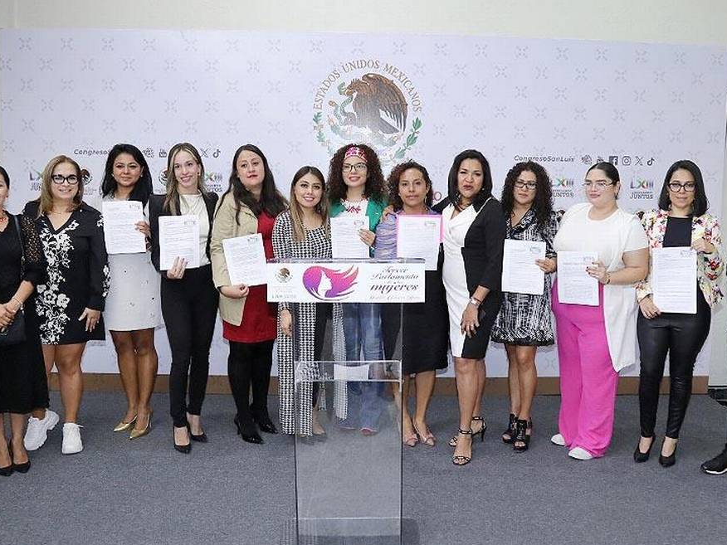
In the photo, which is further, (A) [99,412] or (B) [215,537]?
(A) [99,412]

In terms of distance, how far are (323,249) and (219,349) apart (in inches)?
69.9

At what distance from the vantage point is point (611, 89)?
5192 mm

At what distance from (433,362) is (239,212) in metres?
1.41

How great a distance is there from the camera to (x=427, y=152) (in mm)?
5245

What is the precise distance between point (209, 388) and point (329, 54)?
2.58m

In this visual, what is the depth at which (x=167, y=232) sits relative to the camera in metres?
4.13

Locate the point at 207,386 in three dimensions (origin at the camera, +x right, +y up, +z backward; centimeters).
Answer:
(-116, -85, -560)

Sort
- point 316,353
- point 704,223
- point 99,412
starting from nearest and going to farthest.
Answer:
point 316,353 < point 704,223 < point 99,412

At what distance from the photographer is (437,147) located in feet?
17.2

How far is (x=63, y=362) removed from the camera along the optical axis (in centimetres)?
431

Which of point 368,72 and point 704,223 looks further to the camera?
point 368,72

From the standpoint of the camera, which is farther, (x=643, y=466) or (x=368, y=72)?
(x=368, y=72)

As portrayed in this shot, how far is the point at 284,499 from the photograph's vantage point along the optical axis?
372 centimetres

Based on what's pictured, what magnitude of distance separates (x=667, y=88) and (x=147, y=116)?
12.0 feet

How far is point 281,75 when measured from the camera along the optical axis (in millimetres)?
5181

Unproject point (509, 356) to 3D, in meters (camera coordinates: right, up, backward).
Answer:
(0.89, -0.51, -4.55)

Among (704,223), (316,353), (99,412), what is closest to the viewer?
(316,353)

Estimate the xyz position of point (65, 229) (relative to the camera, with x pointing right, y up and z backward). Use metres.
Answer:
(-1.62, 0.24, -4.12)

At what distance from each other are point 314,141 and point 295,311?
230 cm

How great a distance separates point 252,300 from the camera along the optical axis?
431 cm

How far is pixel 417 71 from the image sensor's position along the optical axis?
5177 millimetres

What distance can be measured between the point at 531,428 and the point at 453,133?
2077 mm
